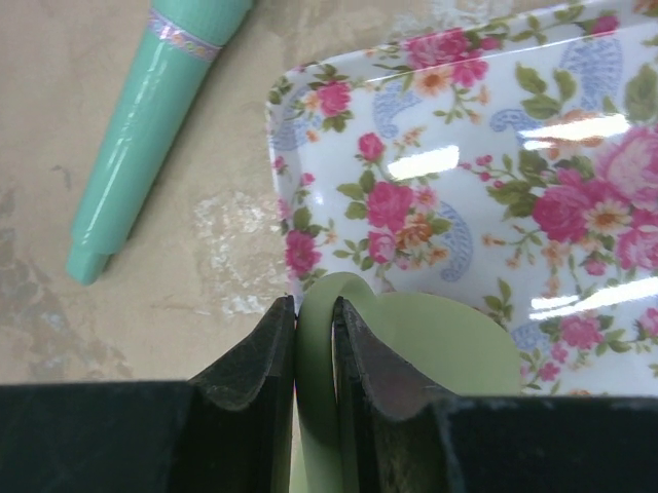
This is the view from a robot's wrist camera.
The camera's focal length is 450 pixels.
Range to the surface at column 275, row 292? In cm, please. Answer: 26.0
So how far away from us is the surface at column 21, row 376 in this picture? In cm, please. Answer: 34.7
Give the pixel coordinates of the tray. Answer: column 451, row 113
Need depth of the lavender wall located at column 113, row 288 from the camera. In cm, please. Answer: not in the image
